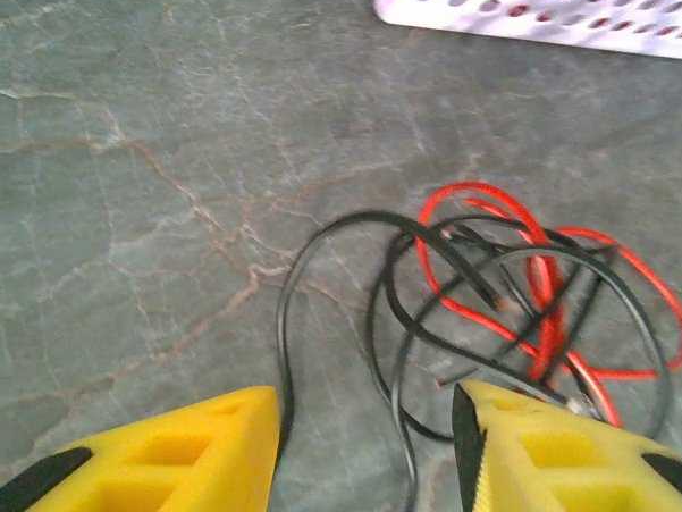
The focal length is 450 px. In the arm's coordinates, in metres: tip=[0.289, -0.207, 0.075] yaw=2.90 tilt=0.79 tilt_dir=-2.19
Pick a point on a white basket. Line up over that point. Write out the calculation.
White basket: at (591, 7)
Spot straight below the gripper: (301, 389)
Gap right in the picture ≈ 0.116 m
Gap up in the picture ≈ 0.155 m
Picture right, in the arm's axes = (cos(yaw), sin(yaw)) = (cos(2.90), sin(2.90)) = (-0.971, 0.239)
Picture up, in the arm's axes = (-sin(yaw), cos(yaw)) = (-0.239, -0.971)
Move = gap right · picture right + gap up · picture up = 0.116 · (-0.971, 0.239) + 0.155 · (-0.239, -0.971) = (-0.150, -0.123) m
New position = tip + move = (0.289, -0.207) + (-0.150, -0.123) = (0.139, -0.330) m
Distance to move = √((-0.150)² + (-0.123)²) = 0.194 m
Lined up before the move (within 0.02 m)? 0.194 ≥ 0.02, so no
